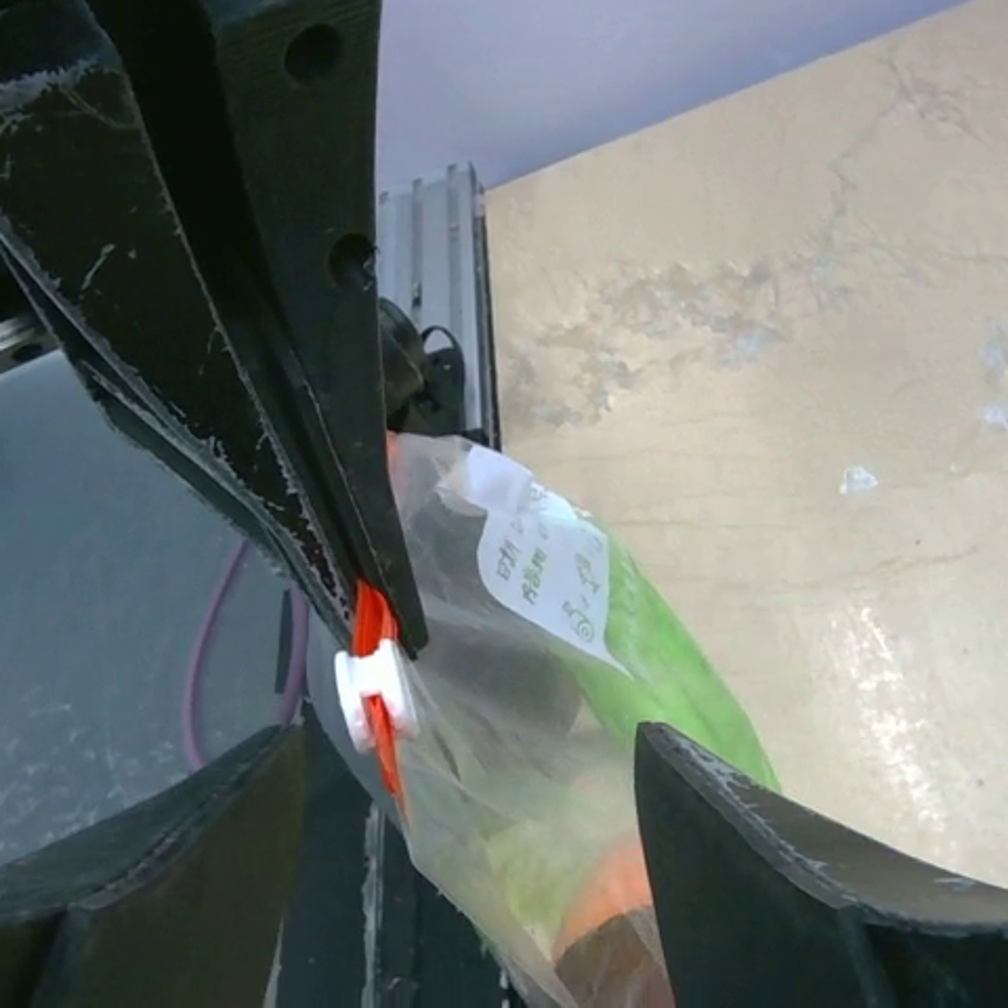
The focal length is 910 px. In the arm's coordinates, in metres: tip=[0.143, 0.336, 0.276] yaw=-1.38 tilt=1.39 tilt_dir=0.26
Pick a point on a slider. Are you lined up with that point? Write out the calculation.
Slider: pixel (368, 698)
Spot straight below the gripper: (736, 995)
Error right in the image ≈ -0.015 m
Error up in the image ≈ 0.008 m
Image right, in the arm's axes = (cos(yaw), sin(yaw)) = (cos(-1.38), sin(-1.38)) = (0.190, -0.982)
Image up, in the arm's axes = (-sin(yaw), cos(yaw)) = (0.982, 0.190)
Move = error right * image right + error up * image up = -0.015 * (0.190, -0.982) + 0.008 * (0.982, 0.190) = (0.005, 0.016) m
Goal = tip + move = (0.143, 0.336) + (0.005, 0.016) = (0.148, 0.352) m
Length of the move = sqrt(0.005^2 + 0.016^2) = 0.017 m
Lined up (within 0.02 m)? 0.017 < 0.02, so yes
